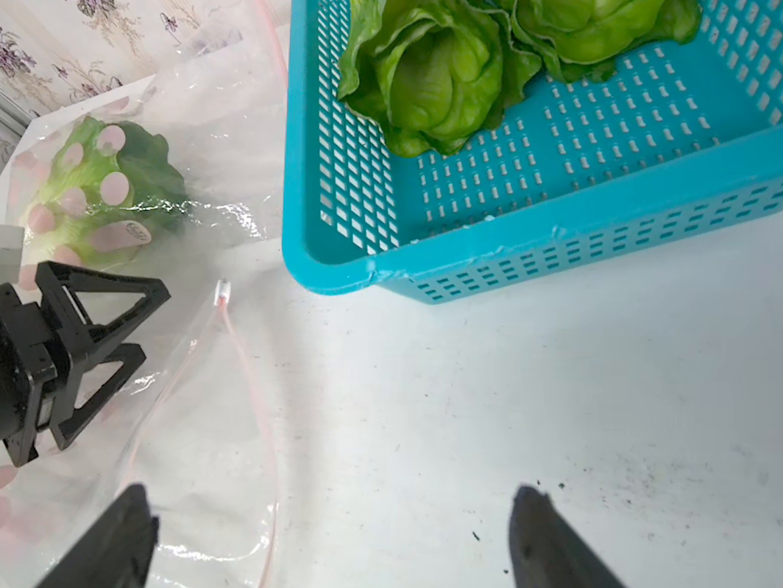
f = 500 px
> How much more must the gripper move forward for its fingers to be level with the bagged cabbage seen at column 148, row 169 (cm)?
34.0 centimeters
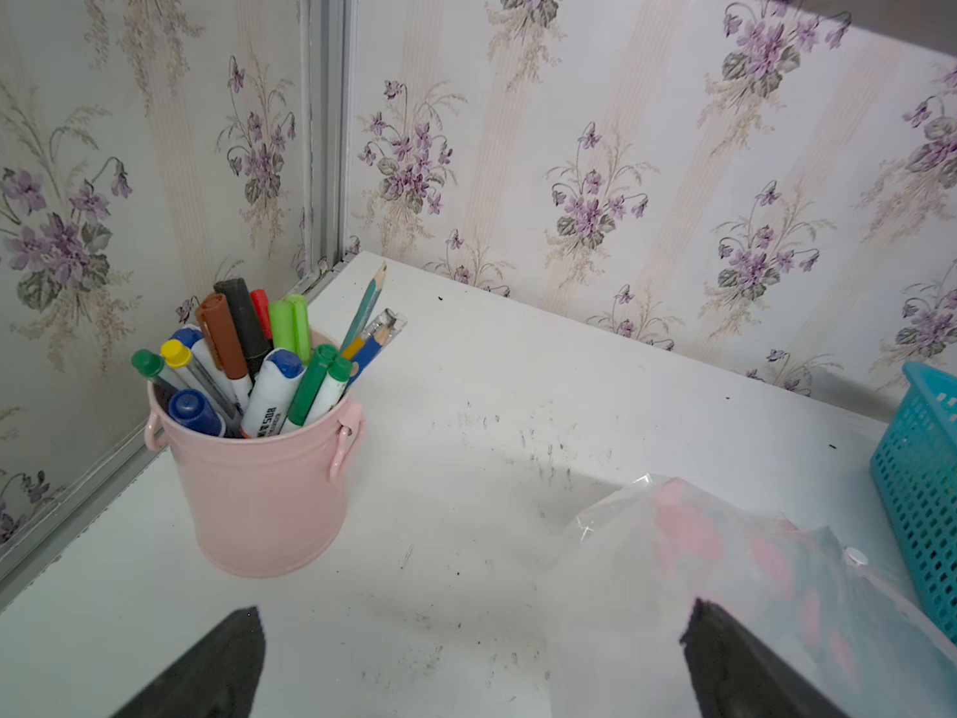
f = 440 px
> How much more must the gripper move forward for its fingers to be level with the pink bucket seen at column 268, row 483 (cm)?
10.6 centimeters
